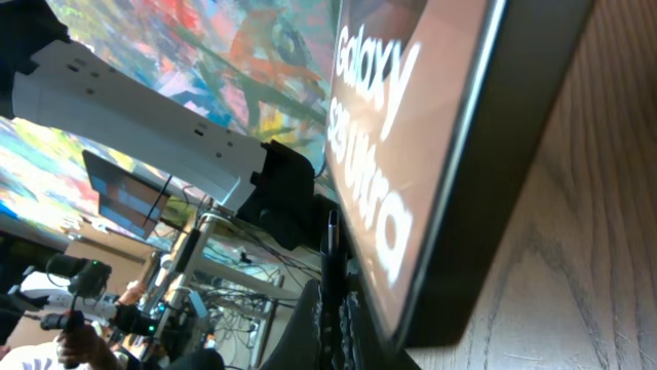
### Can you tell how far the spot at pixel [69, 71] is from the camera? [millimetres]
Roughly 257 millimetres.

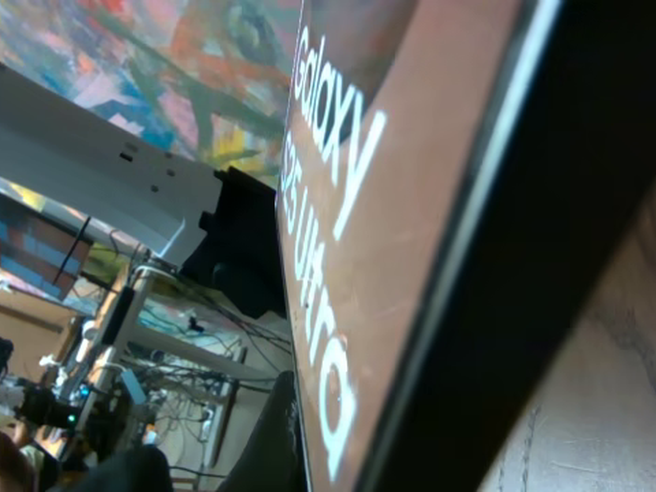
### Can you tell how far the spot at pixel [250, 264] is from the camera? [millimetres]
Roughly 320 millimetres.

